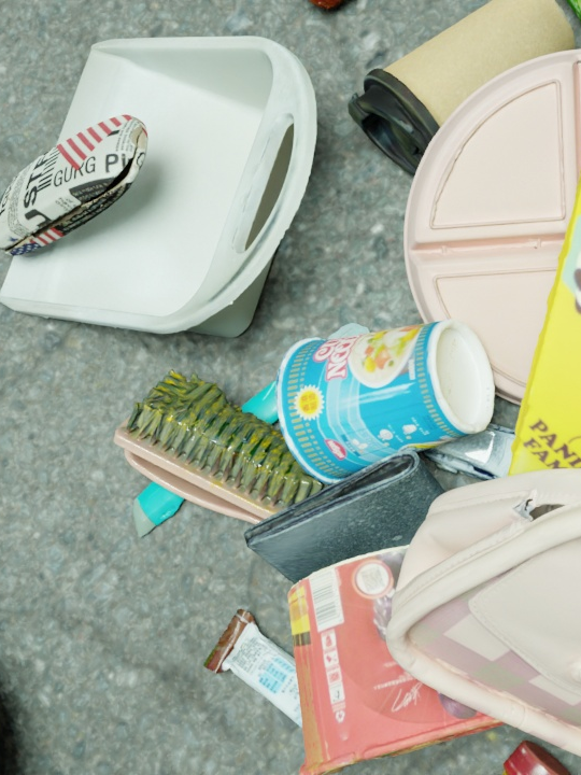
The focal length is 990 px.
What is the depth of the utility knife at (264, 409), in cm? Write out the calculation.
Opposite edges: (135, 523), (355, 322)
Actual span parallel to the image plane ≈ 20.9 cm
Span in pixels = √((355 - 135)² + (523 - 322)²) = 298 px
Distance from the camera = focal length × actual span / span in pixels = 990 × 20.9 / 298 = 69.4 cm
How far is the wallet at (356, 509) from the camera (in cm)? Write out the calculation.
Opposite edges: (269, 564), (437, 480)
Actual span parallel to the image plane ≈ 11.9 cm
Span in pixels = √((437 - 269)² + (564 - 480)²) = 188 px
Distance from the camera = focal length × actual span / span in pixels = 990 × 11.9 / 188 = 62.7 cm
